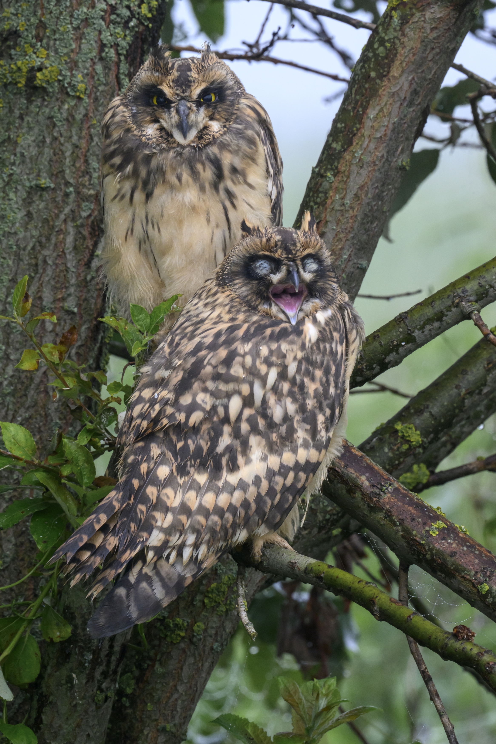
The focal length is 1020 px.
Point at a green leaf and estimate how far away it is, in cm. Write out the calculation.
Pixel: (413, 180)
Edge pixels: (383, 233), (433, 149)
Apparent size = √((433 - 383)² + (233 - 149)²) = 98 px
Actual size ≈ 8.5 cm
Distance = focal length × actual size / apparent size = 1020 × 8.5 / 98 = 88.5 cm
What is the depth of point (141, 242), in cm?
81.9
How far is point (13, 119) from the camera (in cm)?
85.9
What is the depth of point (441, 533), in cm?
63.1
